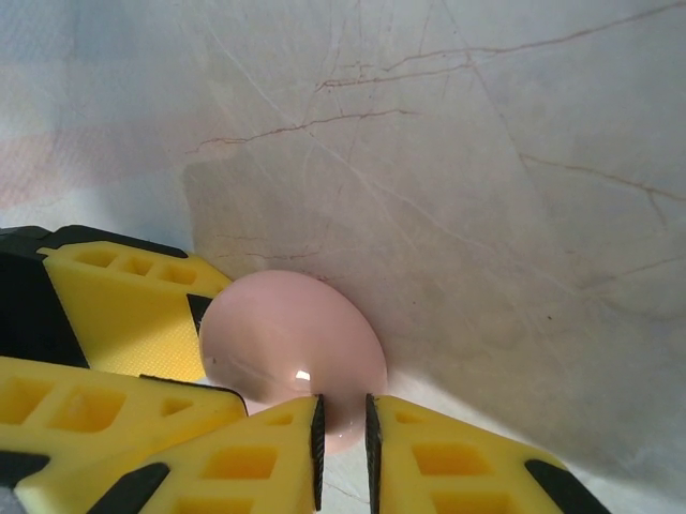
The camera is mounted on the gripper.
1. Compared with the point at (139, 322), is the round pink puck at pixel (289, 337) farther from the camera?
no
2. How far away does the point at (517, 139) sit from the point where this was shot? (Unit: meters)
0.064 m
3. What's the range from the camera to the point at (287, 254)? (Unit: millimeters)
110 mm
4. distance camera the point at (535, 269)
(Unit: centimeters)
7.1 cm
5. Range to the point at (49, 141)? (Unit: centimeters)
17.8 cm
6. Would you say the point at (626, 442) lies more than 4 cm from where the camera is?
yes
